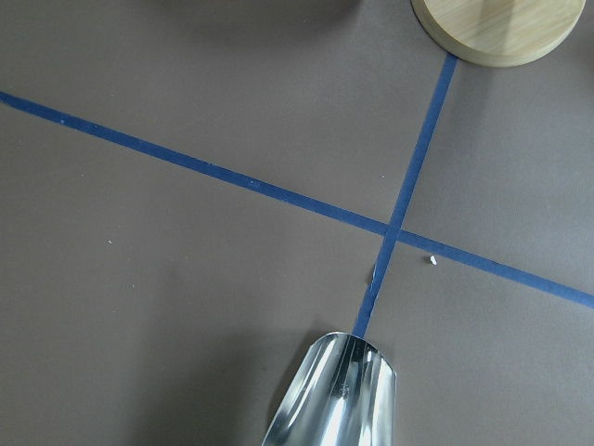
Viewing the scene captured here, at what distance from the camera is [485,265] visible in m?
0.355

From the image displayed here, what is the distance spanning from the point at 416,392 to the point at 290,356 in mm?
106

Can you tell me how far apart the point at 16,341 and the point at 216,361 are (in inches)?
6.40

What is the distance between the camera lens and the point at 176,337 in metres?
0.348

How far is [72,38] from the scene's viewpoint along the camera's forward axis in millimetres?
360

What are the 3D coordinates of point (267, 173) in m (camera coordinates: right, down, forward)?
(-0.025, -0.040, 0.356)

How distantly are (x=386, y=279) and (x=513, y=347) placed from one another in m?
0.118

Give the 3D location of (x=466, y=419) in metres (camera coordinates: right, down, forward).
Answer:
(0.137, 0.161, 0.348)

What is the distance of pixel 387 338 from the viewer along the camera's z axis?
0.352 m

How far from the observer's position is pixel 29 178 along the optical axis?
0.353 meters

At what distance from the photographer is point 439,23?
0.354m

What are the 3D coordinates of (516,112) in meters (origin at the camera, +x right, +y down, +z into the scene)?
(0.185, -0.092, 0.363)

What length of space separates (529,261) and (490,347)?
7.8cm

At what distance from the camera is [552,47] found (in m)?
0.359

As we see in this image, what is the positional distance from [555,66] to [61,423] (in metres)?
0.505

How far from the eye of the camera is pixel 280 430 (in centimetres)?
31.4

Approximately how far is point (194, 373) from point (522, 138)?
33.4cm

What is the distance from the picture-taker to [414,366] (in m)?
0.352
